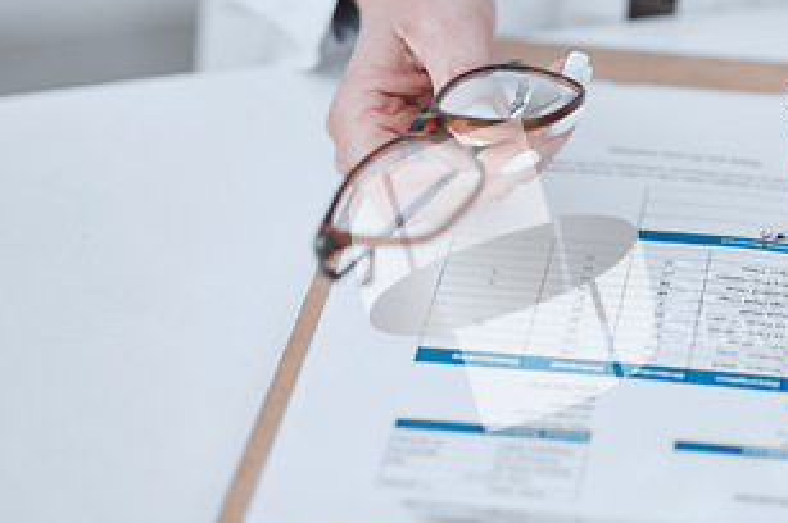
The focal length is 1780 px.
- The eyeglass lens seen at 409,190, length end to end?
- 51 mm
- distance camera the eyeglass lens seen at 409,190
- 600 mm
